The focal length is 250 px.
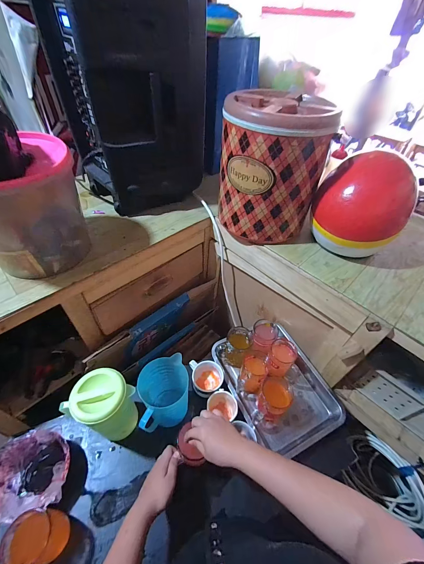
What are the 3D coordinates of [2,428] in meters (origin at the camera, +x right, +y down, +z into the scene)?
(-0.547, 0.385, 0.653)

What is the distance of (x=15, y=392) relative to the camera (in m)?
0.68

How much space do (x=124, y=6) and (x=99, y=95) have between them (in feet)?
0.54

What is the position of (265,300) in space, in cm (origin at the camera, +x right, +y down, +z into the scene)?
(18.1, 6.3, 84.6)

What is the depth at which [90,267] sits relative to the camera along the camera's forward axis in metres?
0.63

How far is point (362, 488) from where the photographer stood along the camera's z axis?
2.979 feet

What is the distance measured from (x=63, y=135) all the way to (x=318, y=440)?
1.39 m

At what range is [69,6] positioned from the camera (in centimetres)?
48.0

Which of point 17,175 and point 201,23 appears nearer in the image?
point 17,175

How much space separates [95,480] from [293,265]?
705 mm

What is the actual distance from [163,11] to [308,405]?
0.99 m

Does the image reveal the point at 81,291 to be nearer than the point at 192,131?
Yes

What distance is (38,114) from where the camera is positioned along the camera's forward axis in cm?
95.4

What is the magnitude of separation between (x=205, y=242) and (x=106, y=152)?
38.8cm

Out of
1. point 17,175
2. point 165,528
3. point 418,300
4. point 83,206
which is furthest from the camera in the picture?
point 83,206

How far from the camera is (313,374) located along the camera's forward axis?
0.75 metres

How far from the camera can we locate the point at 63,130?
1.01m

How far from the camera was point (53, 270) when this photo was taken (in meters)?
0.60

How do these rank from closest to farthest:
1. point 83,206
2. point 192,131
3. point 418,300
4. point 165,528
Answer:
point 165,528
point 418,300
point 192,131
point 83,206

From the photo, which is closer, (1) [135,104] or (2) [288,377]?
(1) [135,104]

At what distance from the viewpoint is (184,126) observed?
0.68 meters

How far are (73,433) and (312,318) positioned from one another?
0.71 meters

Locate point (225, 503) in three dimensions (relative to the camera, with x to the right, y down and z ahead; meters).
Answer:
(0.029, 0.492, 0.554)
